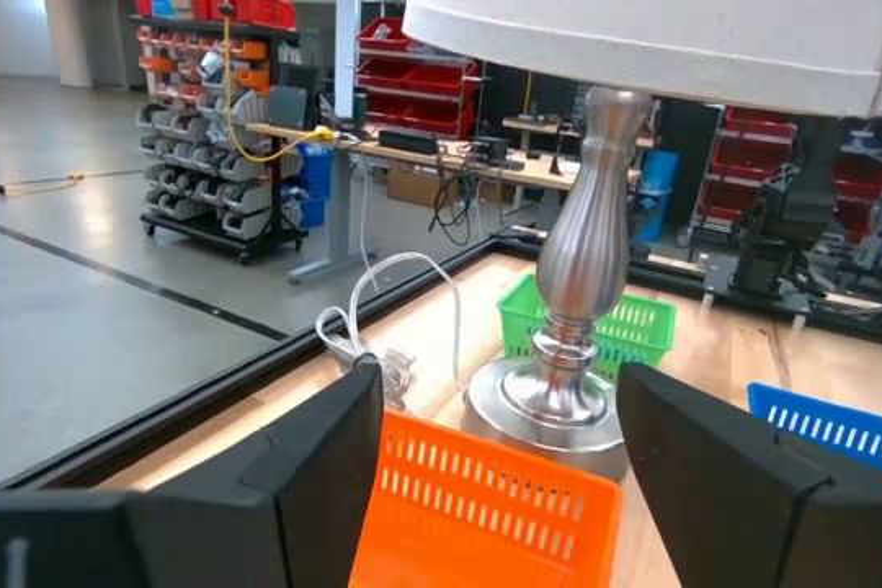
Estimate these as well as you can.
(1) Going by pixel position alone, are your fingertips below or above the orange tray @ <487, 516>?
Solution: In the image, the fingertips are above the orange tray @ <487, 516>.
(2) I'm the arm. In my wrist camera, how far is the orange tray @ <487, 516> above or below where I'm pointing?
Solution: 16.1 cm down in the wrist view.
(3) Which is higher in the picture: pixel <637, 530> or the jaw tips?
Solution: In the picture, the jaw tips appear higher than pixel <637, 530>.
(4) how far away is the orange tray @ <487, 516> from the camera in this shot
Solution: Roughly 29.7 cm from the viewpoint.
